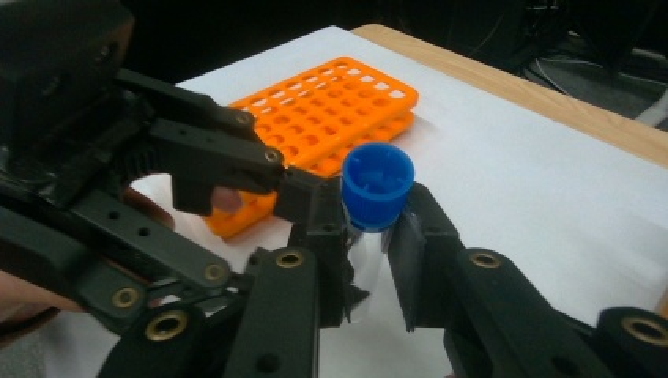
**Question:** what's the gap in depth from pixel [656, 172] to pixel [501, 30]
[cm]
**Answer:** 107.6

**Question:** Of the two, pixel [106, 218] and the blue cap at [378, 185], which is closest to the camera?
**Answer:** blue cap at [378, 185]

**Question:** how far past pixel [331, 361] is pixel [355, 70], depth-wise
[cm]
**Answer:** 17.9

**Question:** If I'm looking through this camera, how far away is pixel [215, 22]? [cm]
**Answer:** 96.9

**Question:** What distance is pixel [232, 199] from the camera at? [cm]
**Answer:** 17.9

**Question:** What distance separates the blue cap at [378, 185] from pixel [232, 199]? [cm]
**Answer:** 12.1

